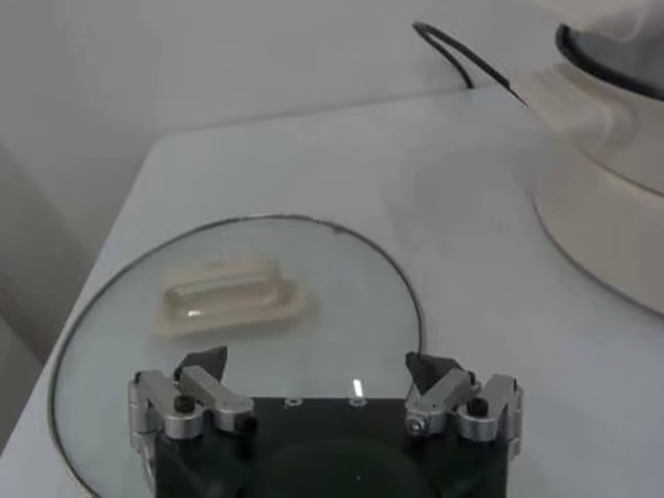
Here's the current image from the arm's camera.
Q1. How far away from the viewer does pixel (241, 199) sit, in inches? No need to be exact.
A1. ~19 in

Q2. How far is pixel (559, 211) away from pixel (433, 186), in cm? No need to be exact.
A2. ~13 cm

